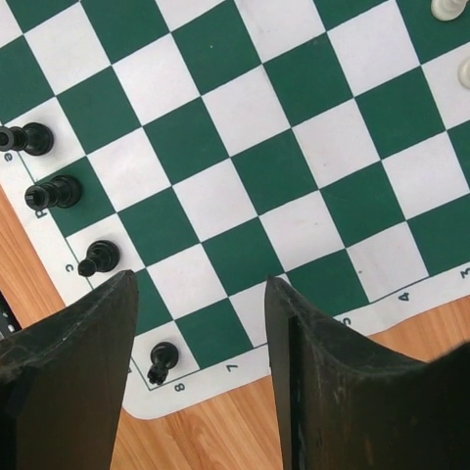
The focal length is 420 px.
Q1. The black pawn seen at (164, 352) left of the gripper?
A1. Yes

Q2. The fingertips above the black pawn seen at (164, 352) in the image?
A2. Yes

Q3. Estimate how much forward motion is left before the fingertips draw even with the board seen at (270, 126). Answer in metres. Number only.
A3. 0.111

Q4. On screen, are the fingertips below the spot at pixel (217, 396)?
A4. No

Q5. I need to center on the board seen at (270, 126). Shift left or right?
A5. right

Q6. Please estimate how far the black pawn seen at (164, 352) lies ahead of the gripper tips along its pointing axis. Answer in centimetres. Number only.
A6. 2.5

